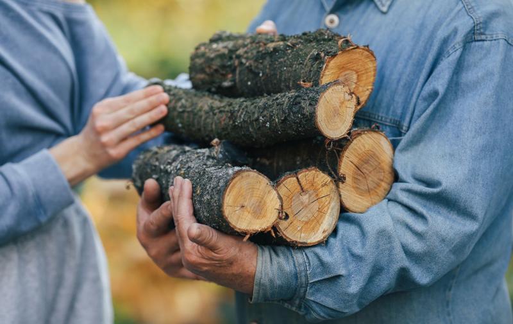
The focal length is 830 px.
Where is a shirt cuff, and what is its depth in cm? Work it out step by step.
Location: (46, 183)
Edge pixels: (33, 154), (58, 212)
Span in the image = √((58 − 33)² + (212 − 154)²) = 63 px
Real span ≈ 10.0 cm
Distance from the camera = focal length × real span / span in the image = 830 × 10.0 / 63 = 131.7 cm
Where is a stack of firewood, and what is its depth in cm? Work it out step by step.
Location: (274, 135)
Edge pixels: (139, 156), (379, 131)
Span in the image = √((379 − 139)² + (156 − 131)²) = 241 px
Real span ≈ 33.4 cm
Distance from the camera = focal length × real span / span in the image = 830 × 33.4 / 241 = 115.0 cm
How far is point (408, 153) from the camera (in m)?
1.14
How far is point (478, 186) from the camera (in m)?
1.10
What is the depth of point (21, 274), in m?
1.37
